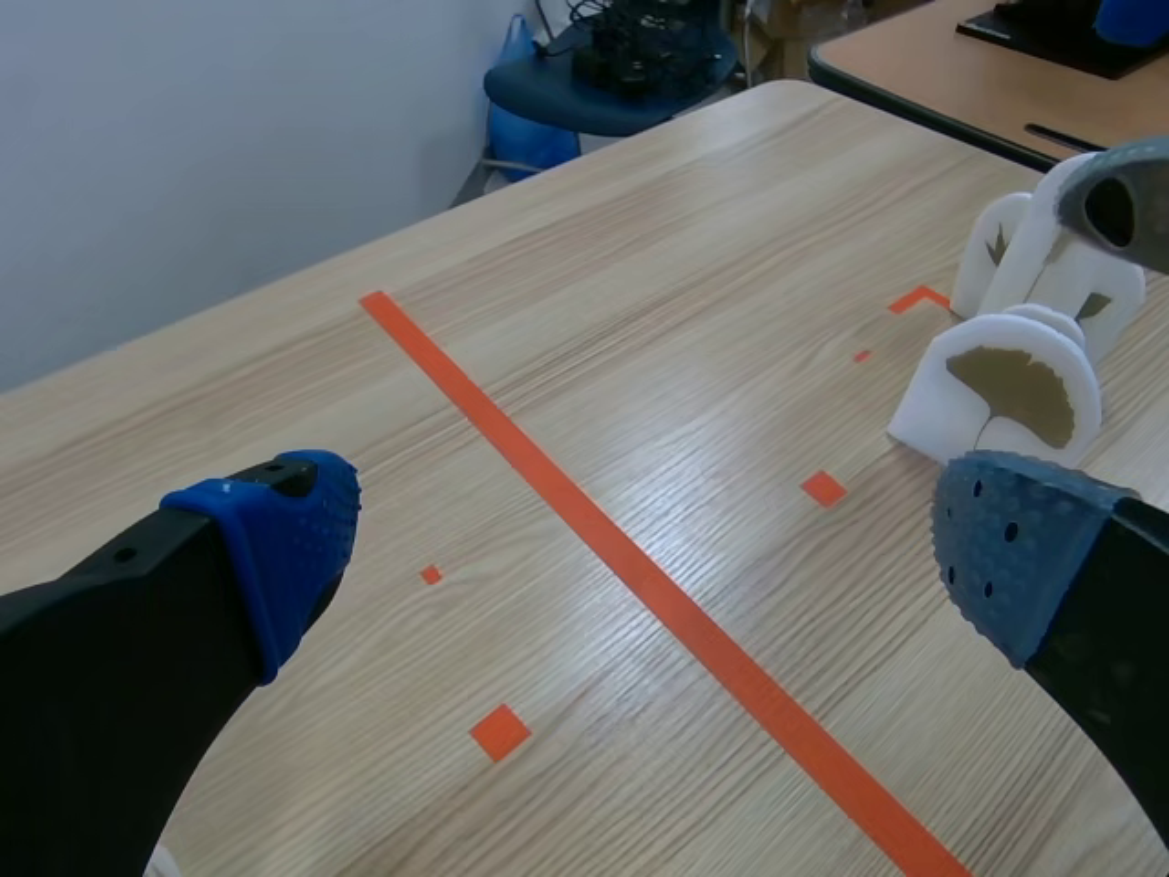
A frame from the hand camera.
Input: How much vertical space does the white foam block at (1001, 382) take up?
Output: ~91 mm.
